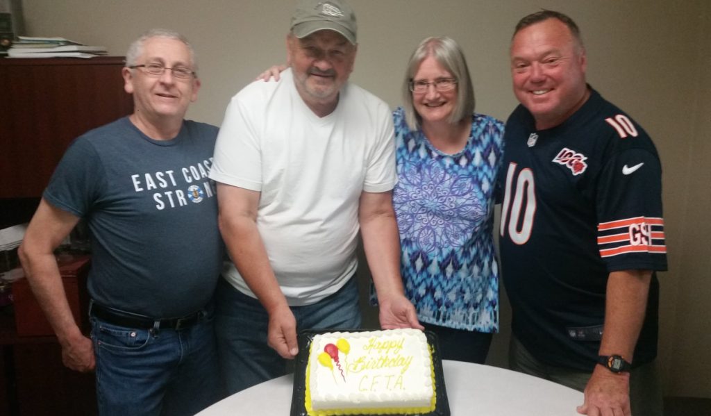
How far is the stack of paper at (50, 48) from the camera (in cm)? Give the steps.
Endpoints: (6, 51), (107, 51)
True size ≈ 40.1 cm
Size in pixels = 107 - 6 = 101 px
Focal length ≈ 490 px
Distance = focal length × true size / size in pixels = 490 × 40.1 / 101 = 194.5 cm
